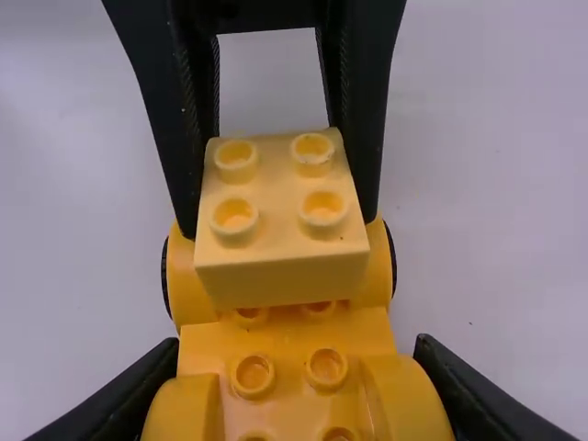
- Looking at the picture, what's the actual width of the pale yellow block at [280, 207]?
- For the pale yellow block at [280, 207], the width is 3.3 centimetres.
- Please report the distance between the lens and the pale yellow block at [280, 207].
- The pale yellow block at [280, 207] lies at roughly 7.4 centimetres from the camera.
